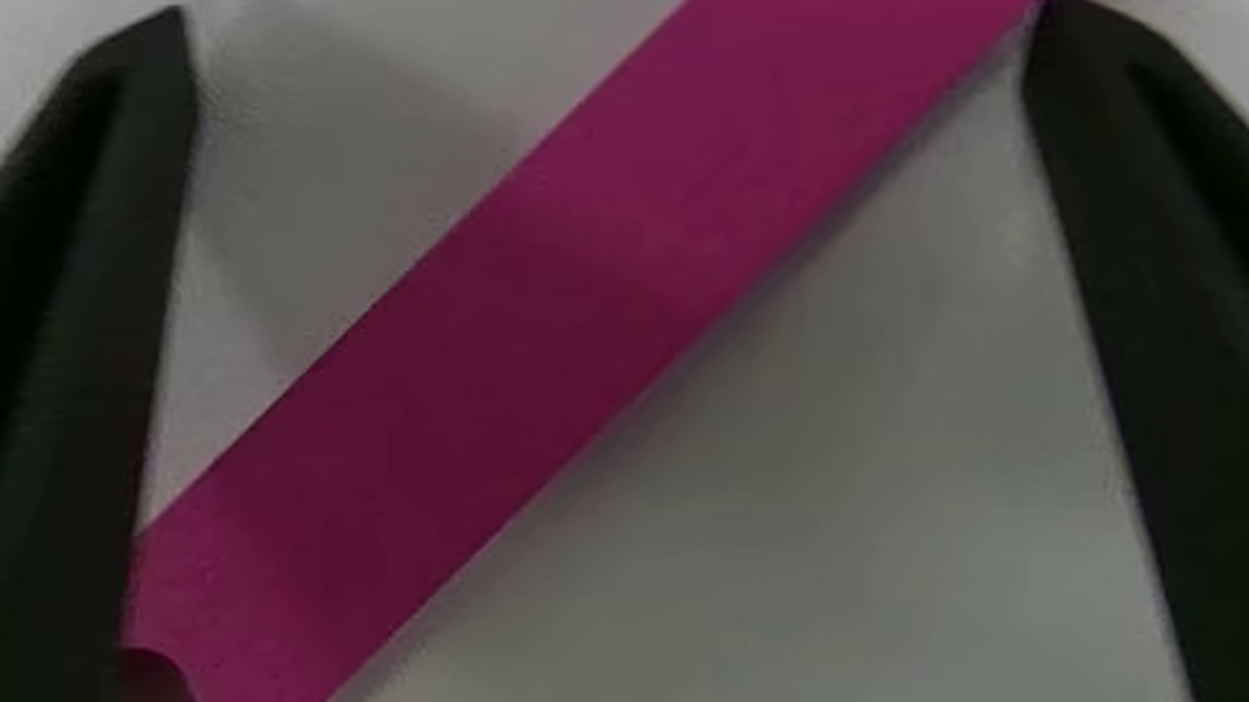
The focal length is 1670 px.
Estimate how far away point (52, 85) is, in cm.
12.3
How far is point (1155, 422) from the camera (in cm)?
10.7
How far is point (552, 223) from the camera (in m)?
0.117
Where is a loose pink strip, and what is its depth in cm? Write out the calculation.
Pixel: (729, 156)
Opposite edges: (606, 77), (785, 259)
Size in pixels = √((785 - 606)² + (259 - 77)²) = 255 px
Real size ≈ 1.8 cm
Distance = focal length · real size / size in pixels = 1670 · 1.8 / 255 = 11.8 cm
